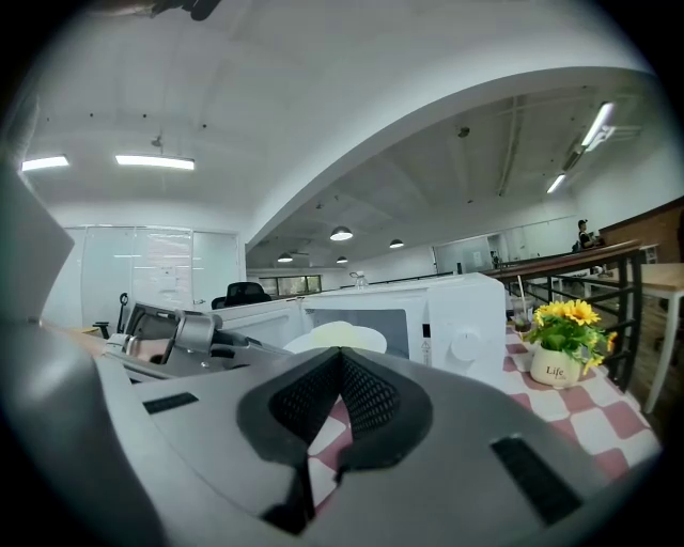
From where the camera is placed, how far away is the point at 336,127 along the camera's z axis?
1339 millimetres

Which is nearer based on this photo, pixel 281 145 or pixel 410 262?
pixel 281 145

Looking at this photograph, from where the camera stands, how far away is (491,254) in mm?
3705

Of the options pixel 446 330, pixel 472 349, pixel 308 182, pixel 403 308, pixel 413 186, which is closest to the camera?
pixel 472 349

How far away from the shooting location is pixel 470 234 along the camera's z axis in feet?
12.445

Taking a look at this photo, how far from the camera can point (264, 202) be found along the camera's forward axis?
253.7 centimetres

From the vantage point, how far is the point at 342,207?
3.916 m

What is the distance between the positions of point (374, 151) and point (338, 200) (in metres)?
2.508

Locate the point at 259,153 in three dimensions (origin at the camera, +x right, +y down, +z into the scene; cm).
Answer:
(-153.7, -222.1, 236.8)

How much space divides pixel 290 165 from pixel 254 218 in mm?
1420

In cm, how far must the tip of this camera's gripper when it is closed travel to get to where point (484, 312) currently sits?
18.2

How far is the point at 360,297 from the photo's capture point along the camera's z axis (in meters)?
0.311

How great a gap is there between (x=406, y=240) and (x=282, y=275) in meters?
4.284

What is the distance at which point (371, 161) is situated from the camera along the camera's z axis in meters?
2.578

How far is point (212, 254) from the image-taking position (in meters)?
2.569

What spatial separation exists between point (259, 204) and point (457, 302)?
3.382m

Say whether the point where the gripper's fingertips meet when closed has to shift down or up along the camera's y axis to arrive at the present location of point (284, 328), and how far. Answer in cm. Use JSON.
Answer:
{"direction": "down", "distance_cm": 8.8}

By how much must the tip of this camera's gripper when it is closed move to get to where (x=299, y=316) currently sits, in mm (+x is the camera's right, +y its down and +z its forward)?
(-110, 66, 318)

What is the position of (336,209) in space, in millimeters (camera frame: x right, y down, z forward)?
(-164, -1642, 3990)

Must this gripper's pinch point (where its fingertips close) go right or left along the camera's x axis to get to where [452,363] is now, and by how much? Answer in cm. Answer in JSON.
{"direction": "right", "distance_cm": 15.3}

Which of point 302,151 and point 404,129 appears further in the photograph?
point 302,151

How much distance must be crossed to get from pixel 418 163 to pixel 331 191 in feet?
6.075

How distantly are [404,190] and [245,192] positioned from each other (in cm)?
366.8

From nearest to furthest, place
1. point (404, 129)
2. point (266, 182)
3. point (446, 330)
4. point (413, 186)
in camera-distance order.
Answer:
point (446, 330) < point (404, 129) < point (266, 182) < point (413, 186)

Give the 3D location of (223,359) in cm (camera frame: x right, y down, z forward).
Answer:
(-11.1, 8.1, 12.0)

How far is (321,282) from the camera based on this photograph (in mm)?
5635

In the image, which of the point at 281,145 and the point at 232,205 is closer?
the point at 281,145
